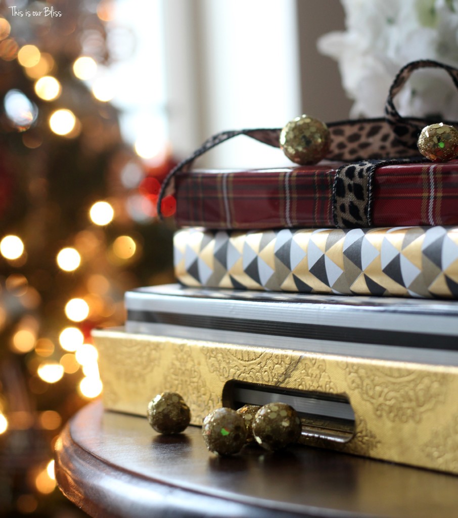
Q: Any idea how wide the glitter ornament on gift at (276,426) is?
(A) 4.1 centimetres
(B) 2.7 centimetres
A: B
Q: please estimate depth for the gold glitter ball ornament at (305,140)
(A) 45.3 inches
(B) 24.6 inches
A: B
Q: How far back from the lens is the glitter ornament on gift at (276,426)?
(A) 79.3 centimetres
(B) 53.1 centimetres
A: B
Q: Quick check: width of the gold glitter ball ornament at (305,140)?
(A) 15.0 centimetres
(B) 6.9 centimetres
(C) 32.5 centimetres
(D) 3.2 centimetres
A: D
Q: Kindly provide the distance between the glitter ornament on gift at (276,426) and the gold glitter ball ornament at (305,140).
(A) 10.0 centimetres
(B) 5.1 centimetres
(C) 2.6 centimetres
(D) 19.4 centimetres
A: D
